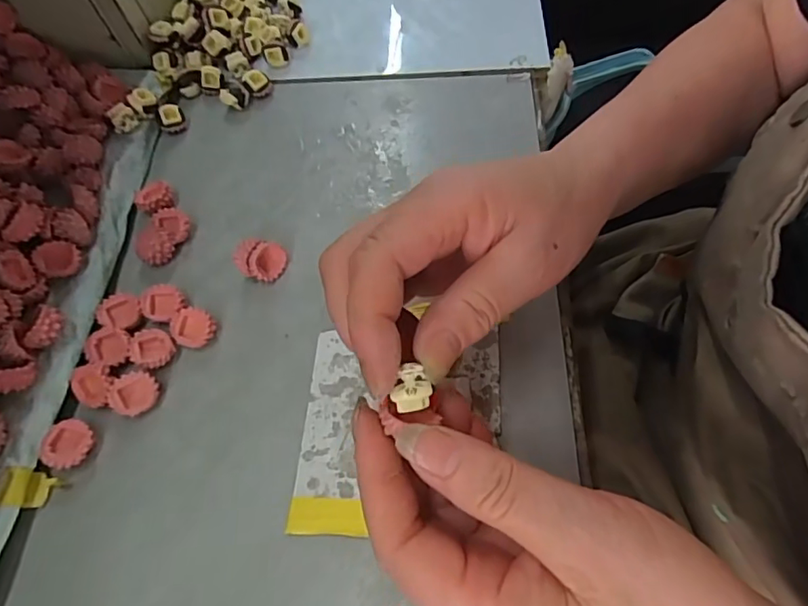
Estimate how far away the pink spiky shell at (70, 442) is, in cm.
24.2
